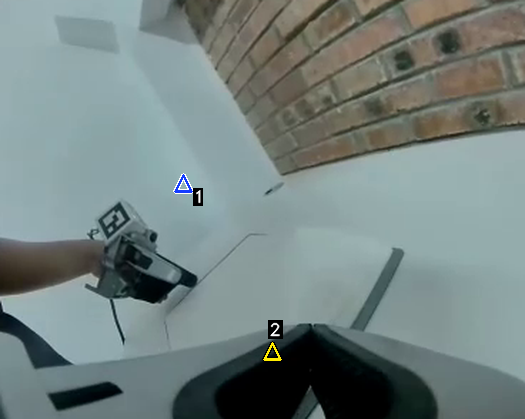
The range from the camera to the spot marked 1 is sixty-five centimetres.
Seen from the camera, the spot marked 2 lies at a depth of eight centimetres.
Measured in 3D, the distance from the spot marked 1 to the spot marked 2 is sixty-four centimetres.
